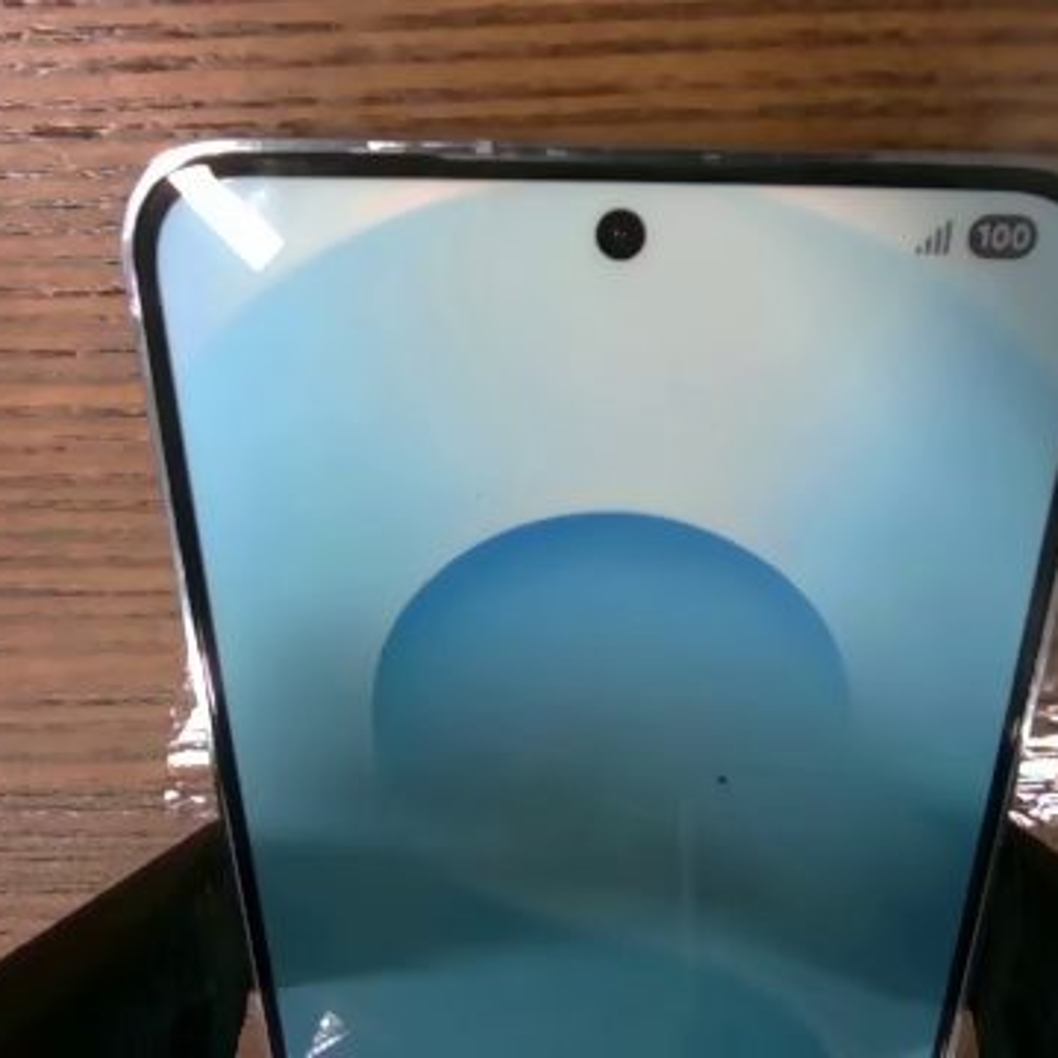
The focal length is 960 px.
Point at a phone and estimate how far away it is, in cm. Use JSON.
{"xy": [627, 412], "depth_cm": 7.0}
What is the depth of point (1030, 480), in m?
0.072
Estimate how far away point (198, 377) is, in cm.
6.9
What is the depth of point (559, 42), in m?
0.070
